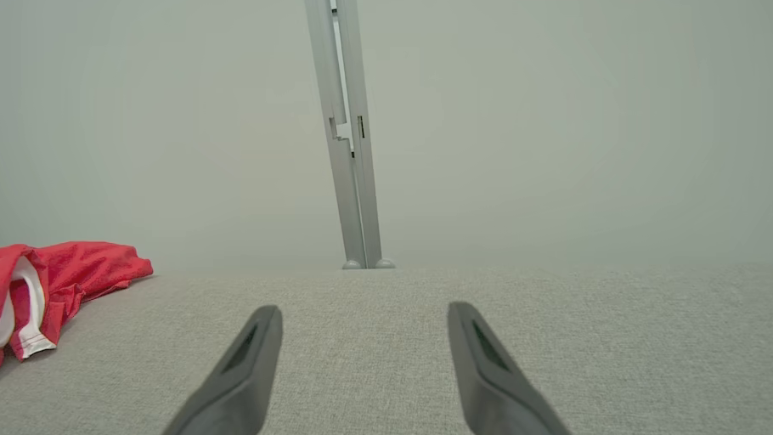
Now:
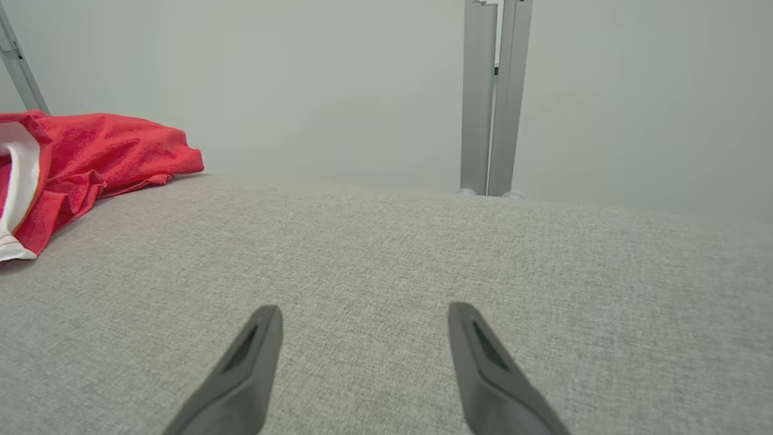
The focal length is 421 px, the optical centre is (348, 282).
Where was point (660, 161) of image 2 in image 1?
[469, 231]
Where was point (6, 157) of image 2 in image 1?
[18, 281]
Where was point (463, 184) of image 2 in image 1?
[349, 260]
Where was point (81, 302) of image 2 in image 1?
[108, 365]
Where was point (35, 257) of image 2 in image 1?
[56, 347]
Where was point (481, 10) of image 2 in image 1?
[339, 143]
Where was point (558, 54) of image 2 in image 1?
[392, 170]
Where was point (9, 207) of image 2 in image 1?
[35, 316]
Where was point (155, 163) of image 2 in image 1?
[118, 273]
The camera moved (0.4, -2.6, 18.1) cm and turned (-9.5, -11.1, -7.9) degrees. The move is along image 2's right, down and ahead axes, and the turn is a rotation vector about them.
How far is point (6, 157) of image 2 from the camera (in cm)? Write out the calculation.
Same point in image 1: (18, 281)
Lens distortion: too large to triangulate
Estimated depth ≈ 29.1 cm
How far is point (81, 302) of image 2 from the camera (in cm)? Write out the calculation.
Same point in image 1: (108, 365)
Lens distortion: small
With the camera's turn undone = (108, 365) rotated by (9.5, 11.1, 7.9) degrees = (205, 265)
Parallax in x = 205 - 81 = 124 px
Pixels from centre = 205 - 348 = -143 px
Depth = (focal length * move right - pixels from centre * move ahead) / parallax = (421 * 0.4 - (-143) * 18.1) / 124 = (168.4 - (-2588.3)) / 124 = 2756.7 / 124 = 22.2 cm
